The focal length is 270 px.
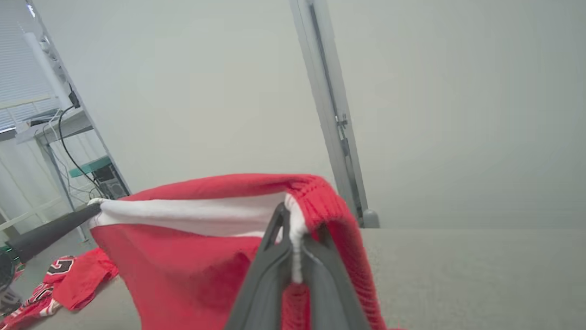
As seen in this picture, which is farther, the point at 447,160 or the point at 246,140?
the point at 246,140

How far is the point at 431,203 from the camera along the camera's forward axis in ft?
2.009

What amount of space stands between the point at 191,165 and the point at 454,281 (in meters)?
0.820

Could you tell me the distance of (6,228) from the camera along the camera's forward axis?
1.647 meters

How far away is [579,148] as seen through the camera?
446mm

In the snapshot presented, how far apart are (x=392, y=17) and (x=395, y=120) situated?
0.200 m

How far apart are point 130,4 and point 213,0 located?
0.972 ft

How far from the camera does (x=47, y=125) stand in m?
1.108

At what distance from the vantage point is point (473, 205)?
57.1cm

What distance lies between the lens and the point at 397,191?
2.093 feet

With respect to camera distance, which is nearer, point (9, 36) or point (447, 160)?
point (447, 160)

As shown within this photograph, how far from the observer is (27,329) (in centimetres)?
40.8

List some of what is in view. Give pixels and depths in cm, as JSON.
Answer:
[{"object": "jersey", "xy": [55, 286], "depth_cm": 46.3}]

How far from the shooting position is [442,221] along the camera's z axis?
0.618 m

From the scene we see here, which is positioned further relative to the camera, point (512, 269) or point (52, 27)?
point (52, 27)

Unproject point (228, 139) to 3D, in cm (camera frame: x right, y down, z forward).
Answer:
(-18.9, -7.3, 78.7)

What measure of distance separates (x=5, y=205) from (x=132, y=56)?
5.706ft

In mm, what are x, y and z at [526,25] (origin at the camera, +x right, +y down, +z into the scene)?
(376, -226, 416)
